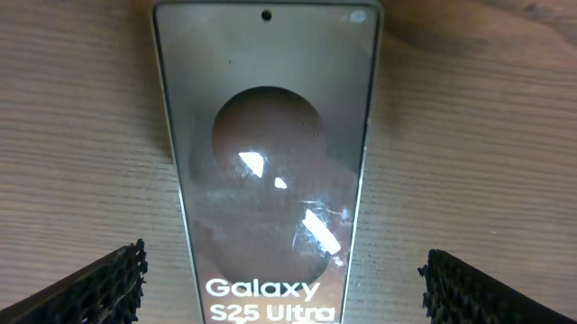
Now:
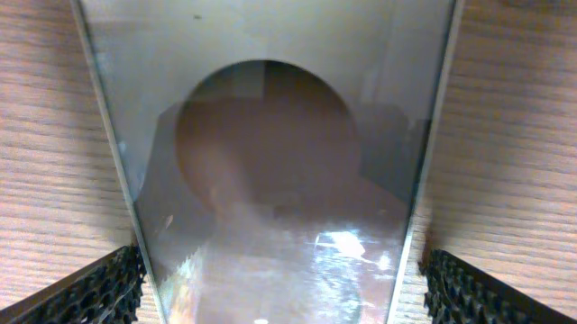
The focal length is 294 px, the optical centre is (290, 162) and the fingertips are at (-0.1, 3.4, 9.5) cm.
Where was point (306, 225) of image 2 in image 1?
[293, 189]
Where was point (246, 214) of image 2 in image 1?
[254, 182]
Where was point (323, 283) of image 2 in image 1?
[305, 229]
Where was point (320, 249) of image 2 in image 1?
[303, 205]
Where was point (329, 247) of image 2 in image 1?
[309, 203]
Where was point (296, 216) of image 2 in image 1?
[286, 183]
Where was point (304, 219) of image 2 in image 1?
[292, 185]
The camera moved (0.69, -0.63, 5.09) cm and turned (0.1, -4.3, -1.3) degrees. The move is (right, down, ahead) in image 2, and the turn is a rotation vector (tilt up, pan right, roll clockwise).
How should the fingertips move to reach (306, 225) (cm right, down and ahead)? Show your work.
In image 1: (293, 189)
Lens distortion: small
Without the rotation = (293, 189) rotated by (-0.1, 4.3, 1.3) degrees = (315, 190)
Disparity in y = 190 − 225 = -35 px
Pixels from centre = 190 − 162 = 28 px
Depth = (focal length × move down − pixels from centre × move ahead) ÷ disparity = (294 × (-0.63) − 28 × 5.09) ÷ (-35) = (-185.22 − 142.52) ÷ (-35) = -327.74 ÷ (-35) = 9.4 cm
Right of the camera = (x − centre x) × depth ÷ focal length = (306 − 290) × 9.4 ÷ 294 = 0.5 cm
Down from the camera = (y − centre y) × depth ÷ focal length = (225 − 162) × 9.4 ÷ 294 = 2.0 cm
From the fingertips = (right, down, depth) − fingertips = (0.5, 2.0, 9.4) − (-0.1, 3.4, 9.5) = (0.6, -1.4, -0.1) cm
Between the fingers? maybe
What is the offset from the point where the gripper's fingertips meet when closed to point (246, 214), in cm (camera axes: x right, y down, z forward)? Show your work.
In image 1: (254, 182)
Lens distortion: small
Without the rotation = (254, 182) rotated by (-0.1, 4.3, 1.3) degrees = (276, 182)
Disparity in y = 182 − 214 = -32 px
Pixels from centre = 182 − 162 = 20 px
Depth = (focal length × move down − pixels from centre × move ahead) ÷ disparity = (294 × (-0.63) − 20 × 5.09) ÷ (-32) = (-185.22 − 101.8) ÷ (-32) = -287.02 ÷ (-32) = 9.0 cm
Right of the camera = (x − centre x) × depth ÷ focal length = (246 − 290) × 9.0 ÷ 294 = -1.3 cm
Down from the camera = (y − centre y) × depth ÷ focal length = (214 − 162) × 9.0 ÷ 294 = 1.6 cm
From the fingertips = (right, down, depth) − fingertips = (-1.3, 1.6, 9.0) − (-0.1, 3.4, 9.5) = (-1.2, -1.8, -0.5) cm
Between the fingers? no
